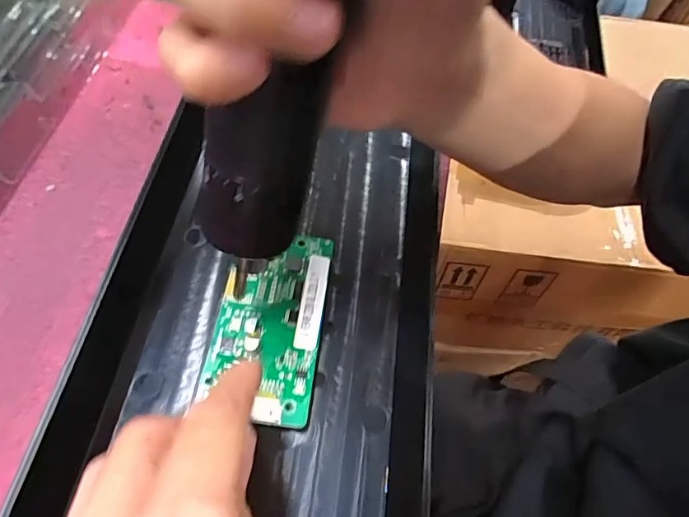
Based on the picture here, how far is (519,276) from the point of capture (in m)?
0.611

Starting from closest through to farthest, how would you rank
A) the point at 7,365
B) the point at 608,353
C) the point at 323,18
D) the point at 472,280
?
1. the point at 323,18
2. the point at 7,365
3. the point at 608,353
4. the point at 472,280

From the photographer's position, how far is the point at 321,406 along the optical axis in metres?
0.219

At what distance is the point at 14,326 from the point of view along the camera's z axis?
0.759ft

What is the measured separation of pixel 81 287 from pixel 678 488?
318mm

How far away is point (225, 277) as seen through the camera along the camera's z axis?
0.243 m

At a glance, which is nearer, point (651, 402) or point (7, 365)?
point (7, 365)

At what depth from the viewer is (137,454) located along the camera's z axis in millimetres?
140

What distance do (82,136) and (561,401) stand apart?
383 mm

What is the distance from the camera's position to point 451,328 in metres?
0.745

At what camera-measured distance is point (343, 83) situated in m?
0.158

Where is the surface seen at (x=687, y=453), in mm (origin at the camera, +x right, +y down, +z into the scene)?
(176, 100, 255)

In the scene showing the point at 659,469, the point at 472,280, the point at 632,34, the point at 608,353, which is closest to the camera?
the point at 659,469

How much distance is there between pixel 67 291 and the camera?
0.243 m

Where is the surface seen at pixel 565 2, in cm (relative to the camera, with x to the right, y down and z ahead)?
(37.8, -43.9, 85.0)

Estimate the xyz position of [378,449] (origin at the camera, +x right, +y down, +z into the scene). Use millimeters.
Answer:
(15, 82, 213)

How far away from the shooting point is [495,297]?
0.652 m

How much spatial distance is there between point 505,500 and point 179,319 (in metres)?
0.268

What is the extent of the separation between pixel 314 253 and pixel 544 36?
736mm

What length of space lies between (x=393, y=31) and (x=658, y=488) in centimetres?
26.8

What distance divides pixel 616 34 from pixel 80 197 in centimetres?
91.0

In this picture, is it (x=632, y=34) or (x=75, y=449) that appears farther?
(x=632, y=34)

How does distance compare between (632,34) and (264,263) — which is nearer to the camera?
(264,263)
